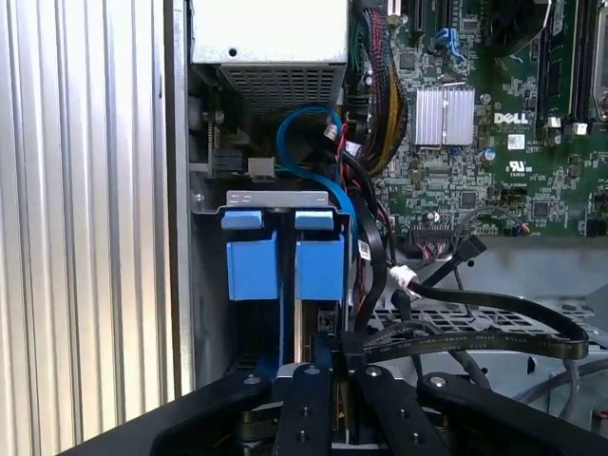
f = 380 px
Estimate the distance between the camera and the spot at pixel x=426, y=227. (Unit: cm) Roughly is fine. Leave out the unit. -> 30
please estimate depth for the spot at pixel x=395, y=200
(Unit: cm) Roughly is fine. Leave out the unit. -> 29
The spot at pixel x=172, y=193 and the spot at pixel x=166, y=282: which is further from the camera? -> spot at pixel x=166, y=282
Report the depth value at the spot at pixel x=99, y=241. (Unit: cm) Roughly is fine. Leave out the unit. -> 32
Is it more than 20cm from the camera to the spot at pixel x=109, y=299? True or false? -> true
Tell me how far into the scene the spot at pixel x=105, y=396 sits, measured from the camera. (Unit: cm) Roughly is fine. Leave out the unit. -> 33
